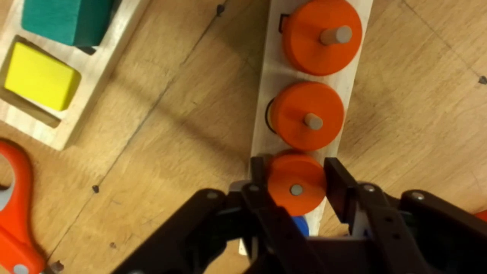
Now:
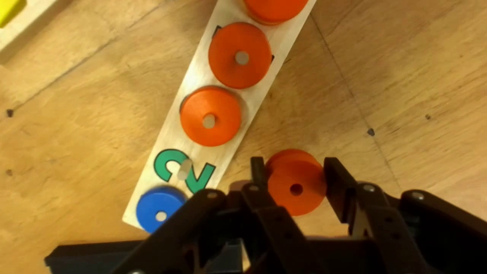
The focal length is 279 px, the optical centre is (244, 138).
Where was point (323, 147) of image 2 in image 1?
[429, 115]
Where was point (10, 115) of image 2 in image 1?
[96, 190]
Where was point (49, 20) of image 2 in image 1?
[105, 85]
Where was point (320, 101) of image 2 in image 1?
[412, 66]
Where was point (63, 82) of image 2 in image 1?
[136, 142]
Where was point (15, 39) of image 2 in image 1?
[81, 117]
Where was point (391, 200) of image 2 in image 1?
on the gripper
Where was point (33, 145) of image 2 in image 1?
[126, 213]
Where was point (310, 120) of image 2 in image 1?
[406, 92]
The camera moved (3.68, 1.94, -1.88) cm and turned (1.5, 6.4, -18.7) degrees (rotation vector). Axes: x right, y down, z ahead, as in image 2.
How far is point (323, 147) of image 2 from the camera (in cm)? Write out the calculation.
In image 1: (429, 115)
Lens distortion: small
Corrected for the turn = (429, 115) rotated by (-1.5, -6.4, 18.7) degrees = (384, 175)
Parallax in x = 384 − 323 = 61 px
Pixels from centre = 384 − 244 = 140 px
Depth = (focal length × move right − pixels from centre × move ahead) ÷ parallax = (279 × 3.68 − 140 × (-1.88)) ÷ 61 = (1026.72 − (-263.2)) ÷ 61 = 1289.92 ÷ 61 = 21.1 cm
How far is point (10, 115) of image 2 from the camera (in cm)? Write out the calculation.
In image 1: (96, 190)
Lens distortion: small
Corrected for the turn = (96, 190) rotated by (-1.5, -6.4, 18.7) degrees = (42, 142)
Parallax in x = 42 − 10 = 32 px
Pixels from centre = 42 − 244 = -202 px
Depth = (focal length × move right − pixels from centre × move ahead) ÷ parallax = (279 × 3.68 − (-202) × (-1.88)) ÷ 32 = (1026.72 − 379.76) ÷ 32 = 646.96 ÷ 32 = 20.2 cm
